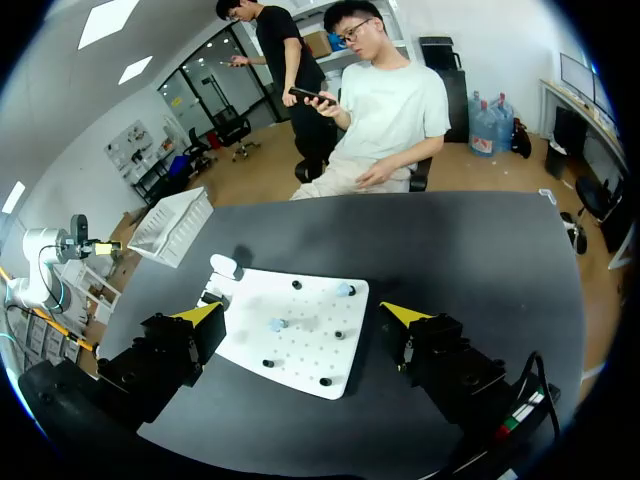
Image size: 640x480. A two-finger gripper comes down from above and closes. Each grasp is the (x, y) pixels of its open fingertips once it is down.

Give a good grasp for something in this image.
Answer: [[217, 286], [240, 255]]

